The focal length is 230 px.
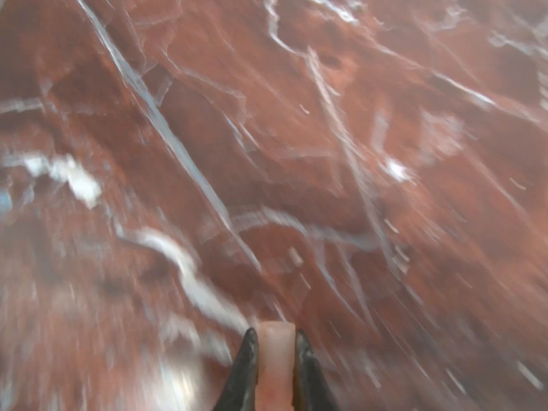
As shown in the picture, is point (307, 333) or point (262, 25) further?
point (262, 25)

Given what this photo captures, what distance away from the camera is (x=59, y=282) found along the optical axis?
0.379 ft

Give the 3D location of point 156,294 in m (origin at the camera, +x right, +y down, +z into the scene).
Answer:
(-0.060, 0.043, 0.118)

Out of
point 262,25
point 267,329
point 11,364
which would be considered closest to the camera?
point 267,329

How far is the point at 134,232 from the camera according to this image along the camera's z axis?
0.403 feet

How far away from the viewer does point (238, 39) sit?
0.151 metres

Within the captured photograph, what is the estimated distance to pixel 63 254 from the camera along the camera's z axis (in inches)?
4.66

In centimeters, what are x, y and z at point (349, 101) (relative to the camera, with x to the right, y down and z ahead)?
(4.8, -6.2, 14.8)

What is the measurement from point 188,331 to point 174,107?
0.118 metres

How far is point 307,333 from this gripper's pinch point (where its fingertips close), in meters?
0.034

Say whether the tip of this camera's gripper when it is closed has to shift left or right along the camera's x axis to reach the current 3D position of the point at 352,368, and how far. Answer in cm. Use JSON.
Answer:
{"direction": "right", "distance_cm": 4.2}

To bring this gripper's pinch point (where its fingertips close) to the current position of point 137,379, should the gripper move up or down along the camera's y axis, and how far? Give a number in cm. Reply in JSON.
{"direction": "down", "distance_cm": 2.7}

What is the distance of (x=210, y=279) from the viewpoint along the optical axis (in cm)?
12.1

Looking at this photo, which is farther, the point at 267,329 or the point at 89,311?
the point at 89,311

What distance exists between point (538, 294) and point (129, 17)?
29.2 centimetres

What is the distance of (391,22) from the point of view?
16.3 cm

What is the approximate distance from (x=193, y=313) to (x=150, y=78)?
0.131 meters

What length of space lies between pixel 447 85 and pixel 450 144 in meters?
0.040

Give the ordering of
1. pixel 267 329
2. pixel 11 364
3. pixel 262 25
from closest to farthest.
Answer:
pixel 267 329 < pixel 11 364 < pixel 262 25

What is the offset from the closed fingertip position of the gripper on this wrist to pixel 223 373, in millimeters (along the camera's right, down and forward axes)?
(-23, 26, 19)

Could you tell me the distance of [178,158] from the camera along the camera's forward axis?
132 millimetres

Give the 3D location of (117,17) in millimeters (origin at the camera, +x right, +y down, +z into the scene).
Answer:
(-99, -112, 148)

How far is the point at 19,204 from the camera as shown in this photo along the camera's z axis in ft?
0.398

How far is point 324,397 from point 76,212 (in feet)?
0.463

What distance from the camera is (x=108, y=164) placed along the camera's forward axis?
129 millimetres

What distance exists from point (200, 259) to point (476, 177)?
17.1cm
